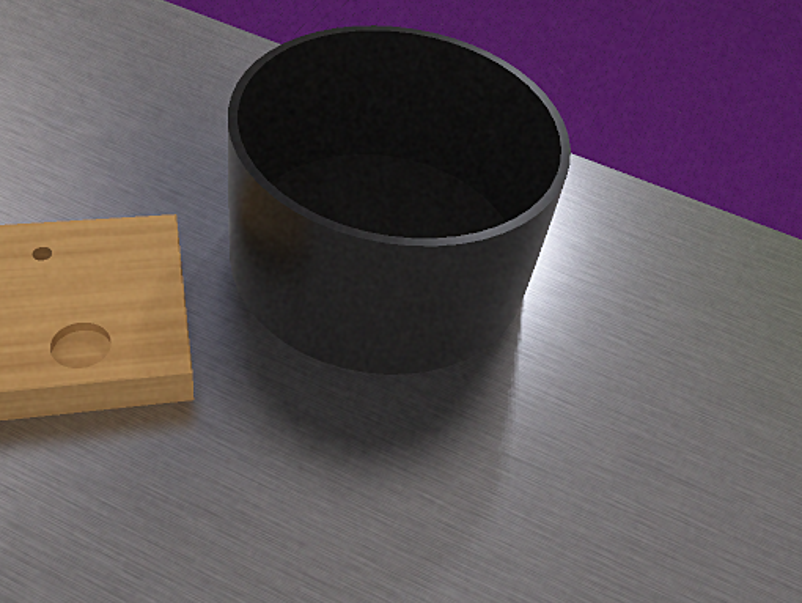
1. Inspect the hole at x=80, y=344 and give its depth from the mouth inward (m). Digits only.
0.004
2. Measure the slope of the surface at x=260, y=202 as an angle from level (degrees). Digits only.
90
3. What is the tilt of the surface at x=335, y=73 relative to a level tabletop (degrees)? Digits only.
90
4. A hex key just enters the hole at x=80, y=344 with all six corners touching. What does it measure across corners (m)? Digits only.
0.018
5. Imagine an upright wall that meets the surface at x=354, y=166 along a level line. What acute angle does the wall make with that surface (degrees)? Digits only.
90
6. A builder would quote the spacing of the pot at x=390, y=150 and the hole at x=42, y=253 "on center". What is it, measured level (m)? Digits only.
0.120
